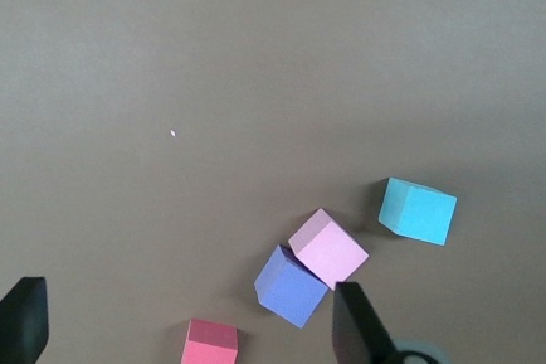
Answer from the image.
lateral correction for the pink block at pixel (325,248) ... Right
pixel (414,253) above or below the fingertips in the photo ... Above
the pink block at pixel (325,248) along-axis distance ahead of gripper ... 0.395 m
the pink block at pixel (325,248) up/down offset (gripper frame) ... 0.121 m down
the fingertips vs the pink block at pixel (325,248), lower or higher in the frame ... Lower
